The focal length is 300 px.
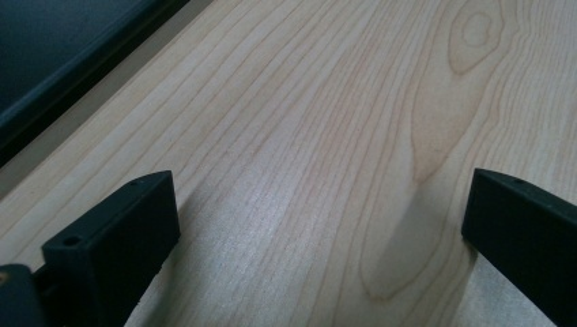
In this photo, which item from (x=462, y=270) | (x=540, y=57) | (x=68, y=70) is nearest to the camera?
(x=462, y=270)

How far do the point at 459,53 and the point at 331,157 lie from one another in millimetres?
87

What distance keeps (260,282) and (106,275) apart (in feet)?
0.160

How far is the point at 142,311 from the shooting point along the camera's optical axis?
0.304 ft

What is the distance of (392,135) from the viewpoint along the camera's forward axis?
0.122 m

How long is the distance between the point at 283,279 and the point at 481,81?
0.406 ft

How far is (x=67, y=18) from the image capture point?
14.5 cm

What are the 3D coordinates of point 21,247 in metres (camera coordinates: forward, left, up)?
(0.101, 0.092, -0.029)

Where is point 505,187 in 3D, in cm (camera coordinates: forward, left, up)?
(7.3, -5.4, -0.6)

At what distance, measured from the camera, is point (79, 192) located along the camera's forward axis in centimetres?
11.0

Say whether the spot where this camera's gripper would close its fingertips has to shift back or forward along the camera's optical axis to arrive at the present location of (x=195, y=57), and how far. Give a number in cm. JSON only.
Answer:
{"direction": "forward", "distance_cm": 2.6}

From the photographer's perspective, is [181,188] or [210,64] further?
[210,64]

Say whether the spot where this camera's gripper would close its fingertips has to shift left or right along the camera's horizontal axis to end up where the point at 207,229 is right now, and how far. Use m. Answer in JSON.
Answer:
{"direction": "left", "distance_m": 0.038}

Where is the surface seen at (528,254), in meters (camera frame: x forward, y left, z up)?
(0.067, -0.055, -0.021)

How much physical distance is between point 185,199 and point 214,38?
0.083 metres

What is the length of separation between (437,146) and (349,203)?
45mm

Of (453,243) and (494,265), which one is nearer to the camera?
(494,265)

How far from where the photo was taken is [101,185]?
11.1 cm

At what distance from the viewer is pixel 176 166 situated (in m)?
0.115

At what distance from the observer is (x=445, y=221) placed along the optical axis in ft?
0.348

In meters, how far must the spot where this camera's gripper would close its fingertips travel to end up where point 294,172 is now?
0.008

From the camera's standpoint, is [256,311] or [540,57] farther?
[540,57]

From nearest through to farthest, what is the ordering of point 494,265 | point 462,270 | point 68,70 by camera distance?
point 494,265 → point 462,270 → point 68,70

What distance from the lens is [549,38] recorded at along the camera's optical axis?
14.7 centimetres

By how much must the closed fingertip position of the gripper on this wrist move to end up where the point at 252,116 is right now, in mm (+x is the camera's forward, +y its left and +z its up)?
(12, 25, 27)

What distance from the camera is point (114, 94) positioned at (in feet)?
0.427

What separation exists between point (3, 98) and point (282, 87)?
4.59 inches
